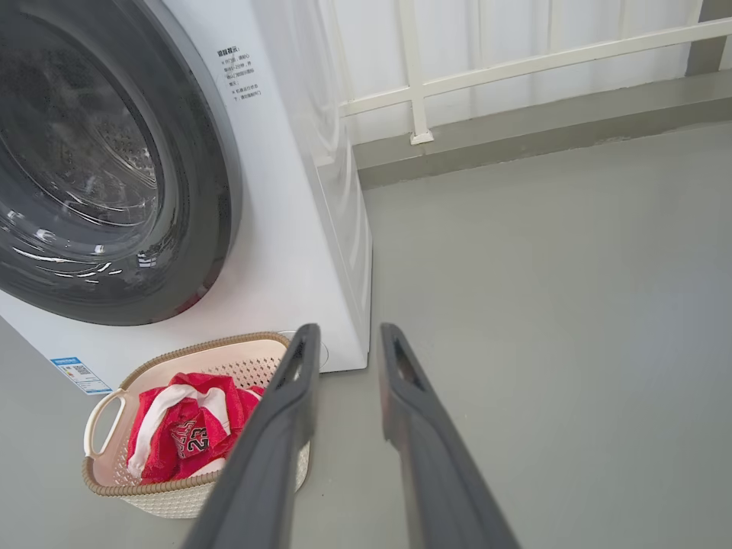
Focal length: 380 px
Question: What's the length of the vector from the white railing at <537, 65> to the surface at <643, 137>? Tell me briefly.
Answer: ~1.3 ft

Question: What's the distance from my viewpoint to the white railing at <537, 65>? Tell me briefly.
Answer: 4.1 ft from the camera.

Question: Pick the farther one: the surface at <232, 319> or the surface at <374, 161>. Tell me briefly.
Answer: Farther: the surface at <374, 161>

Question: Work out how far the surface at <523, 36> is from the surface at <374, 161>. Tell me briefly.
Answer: About 1.9 ft apart.

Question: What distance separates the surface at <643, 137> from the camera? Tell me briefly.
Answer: Close to 3.9 ft.

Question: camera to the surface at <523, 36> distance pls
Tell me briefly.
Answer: It's about 4.0 ft away.

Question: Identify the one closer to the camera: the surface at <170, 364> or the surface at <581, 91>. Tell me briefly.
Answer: The surface at <170, 364>, it seems.

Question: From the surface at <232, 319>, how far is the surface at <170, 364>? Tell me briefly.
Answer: My estimate is 0.5 ft.

